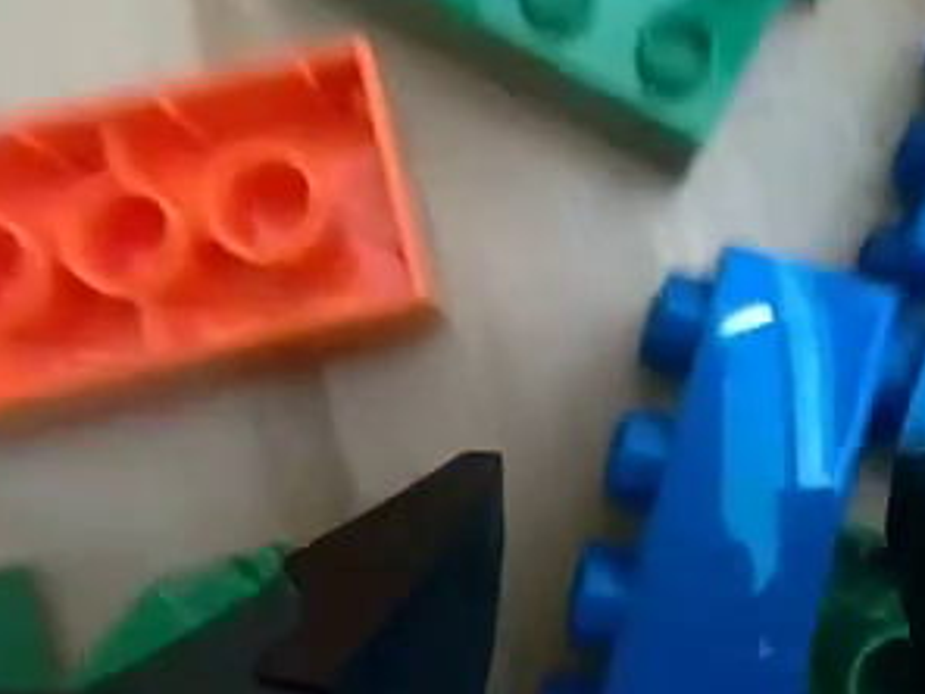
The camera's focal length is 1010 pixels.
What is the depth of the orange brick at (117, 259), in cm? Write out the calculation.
Real size ≈ 3.1 cm
Opposite edges: (83, 101), (142, 376)
Size in pixels = √((142 - 83)² + (376 - 101)²) = 281 px
Distance from the camera = focal length × real size / size in pixels = 1010 × 3.1 / 281 = 11.1 cm
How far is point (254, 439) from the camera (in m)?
0.134
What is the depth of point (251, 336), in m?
0.110
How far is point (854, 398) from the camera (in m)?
0.104
